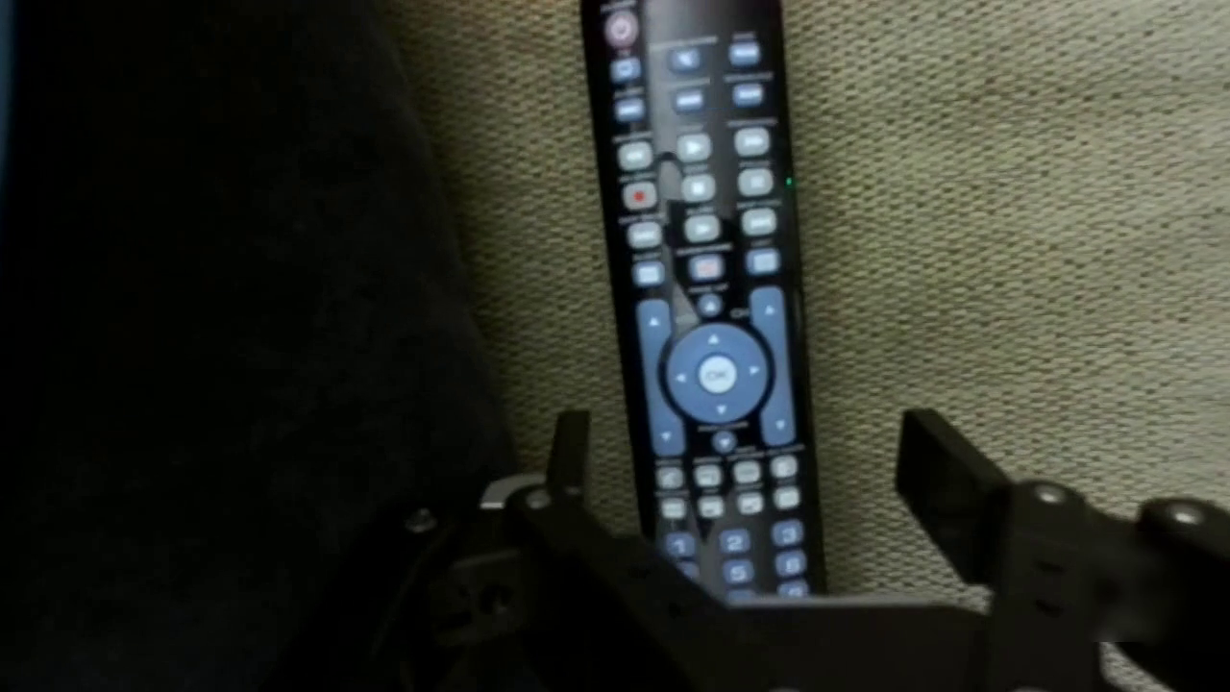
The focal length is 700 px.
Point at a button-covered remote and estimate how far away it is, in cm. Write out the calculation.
Position in the image: (685, 56)
Endpoints: (615, 304), (799, 290)
Span in pixels = sqrt((799 - 615)**2 + (304 - 290)**2) = 185 px
Real span ~ 4.5 cm
Distance = focal length * real span / span in pixels = 700 * 4.5 / 185 = 17.0 cm
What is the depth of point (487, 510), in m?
0.124
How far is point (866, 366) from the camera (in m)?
0.197
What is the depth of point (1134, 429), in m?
0.194
